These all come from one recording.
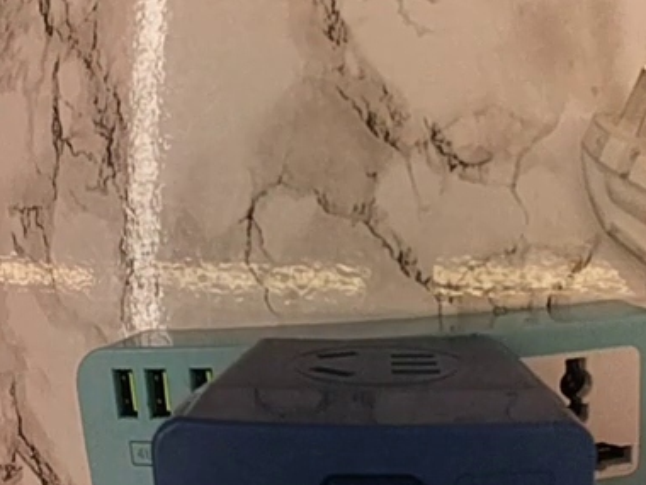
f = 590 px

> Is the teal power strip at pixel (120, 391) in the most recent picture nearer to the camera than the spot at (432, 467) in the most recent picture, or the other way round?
spot at (432, 467) in the most recent picture
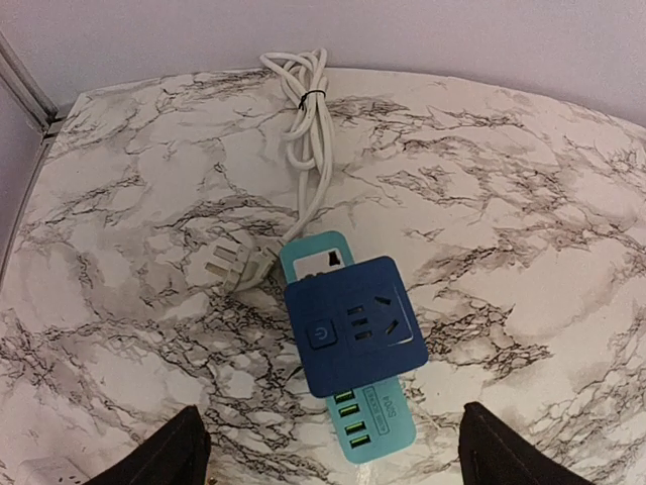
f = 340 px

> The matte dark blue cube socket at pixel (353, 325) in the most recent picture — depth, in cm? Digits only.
15.9
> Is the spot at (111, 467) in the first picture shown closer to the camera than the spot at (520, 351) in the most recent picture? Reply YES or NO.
YES
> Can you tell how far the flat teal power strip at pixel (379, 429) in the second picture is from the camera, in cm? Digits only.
19.3
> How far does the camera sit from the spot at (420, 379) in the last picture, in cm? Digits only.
23.4
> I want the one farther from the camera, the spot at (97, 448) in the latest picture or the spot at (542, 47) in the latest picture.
spot at (542, 47) in the latest picture
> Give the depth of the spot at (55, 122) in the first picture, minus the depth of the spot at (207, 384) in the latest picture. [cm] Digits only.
-5.1
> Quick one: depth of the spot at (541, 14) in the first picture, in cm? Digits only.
16.0
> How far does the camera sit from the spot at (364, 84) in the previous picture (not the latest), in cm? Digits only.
16.6
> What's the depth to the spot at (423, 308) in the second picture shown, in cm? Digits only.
25.5
